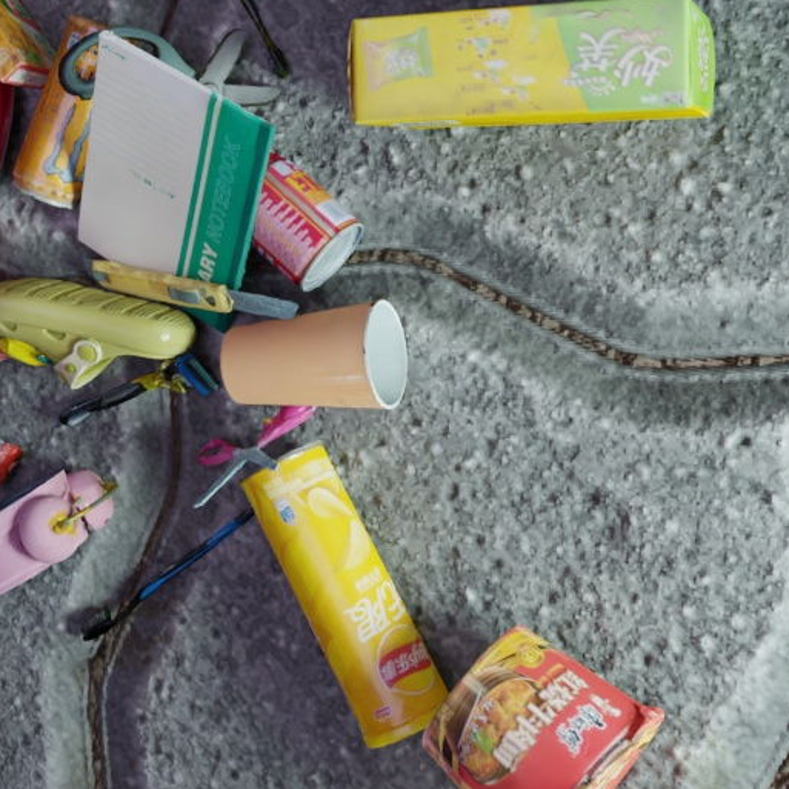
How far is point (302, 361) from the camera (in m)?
0.996
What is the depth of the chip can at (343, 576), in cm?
102.6
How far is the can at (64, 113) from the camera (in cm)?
112.0
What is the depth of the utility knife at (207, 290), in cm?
107.9
